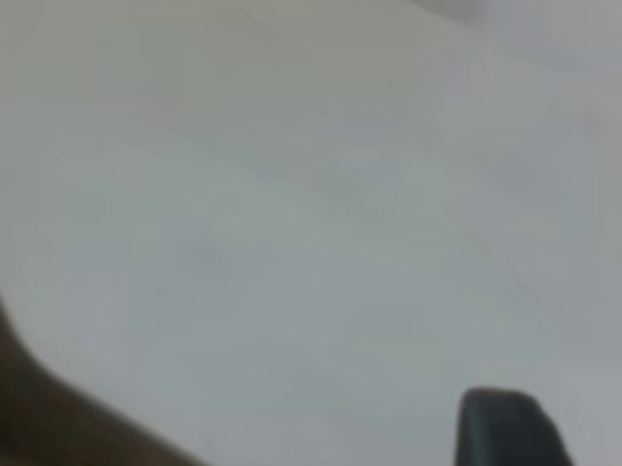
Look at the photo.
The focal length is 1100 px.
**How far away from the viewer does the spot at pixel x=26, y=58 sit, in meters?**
That's 0.450 meters.

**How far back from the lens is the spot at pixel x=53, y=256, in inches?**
It's about 16.8 inches away.

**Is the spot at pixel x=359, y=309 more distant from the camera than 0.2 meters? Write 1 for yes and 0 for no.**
1

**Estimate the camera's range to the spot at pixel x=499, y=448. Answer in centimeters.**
It's roughly 11.1 centimeters from the lens.

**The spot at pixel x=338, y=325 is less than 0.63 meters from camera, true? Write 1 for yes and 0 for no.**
1

